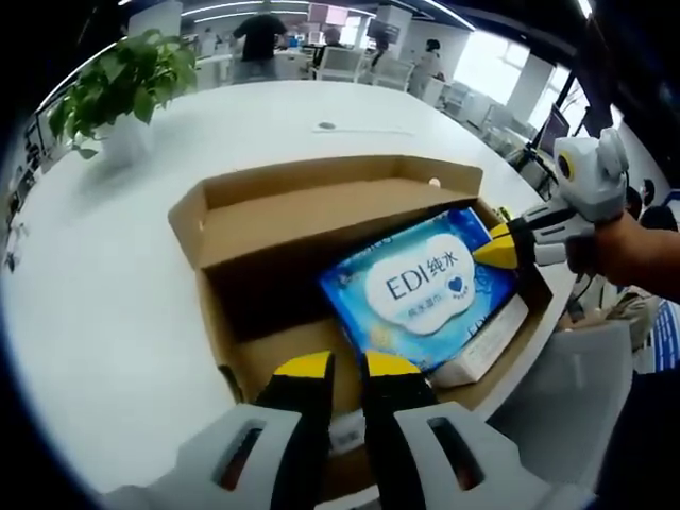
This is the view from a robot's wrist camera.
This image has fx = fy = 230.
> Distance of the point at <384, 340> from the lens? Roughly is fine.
15 centimeters.
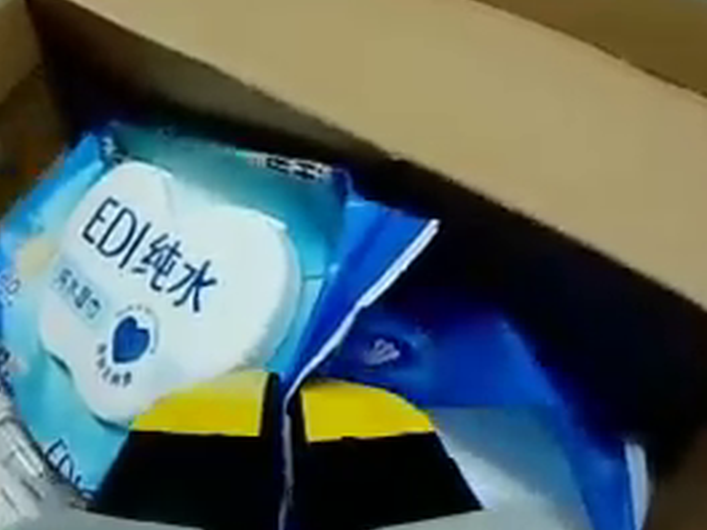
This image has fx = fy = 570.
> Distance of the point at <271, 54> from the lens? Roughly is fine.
15 centimeters.
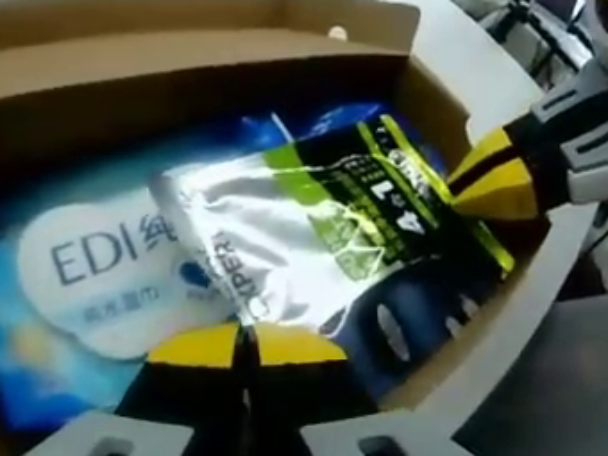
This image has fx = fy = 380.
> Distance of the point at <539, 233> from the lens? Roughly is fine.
21 centimeters.
